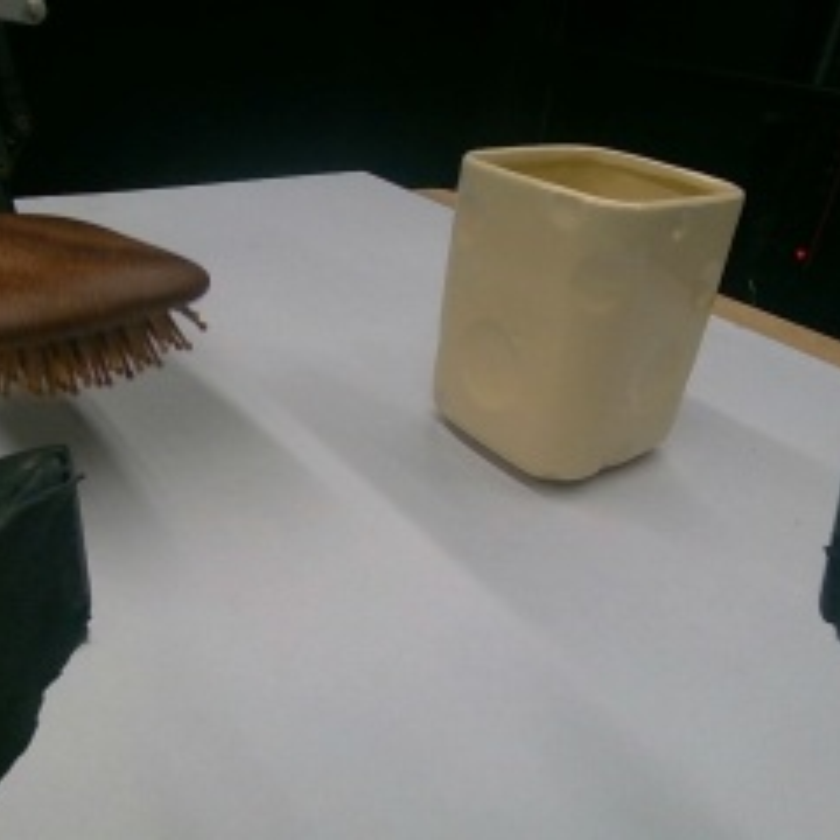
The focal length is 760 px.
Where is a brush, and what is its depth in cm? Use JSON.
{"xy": [40, 295], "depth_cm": 24.1}
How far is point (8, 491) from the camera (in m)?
0.074
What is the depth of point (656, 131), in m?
1.439
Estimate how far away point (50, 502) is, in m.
0.077
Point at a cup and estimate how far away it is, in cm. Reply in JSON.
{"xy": [593, 236], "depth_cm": 23.7}
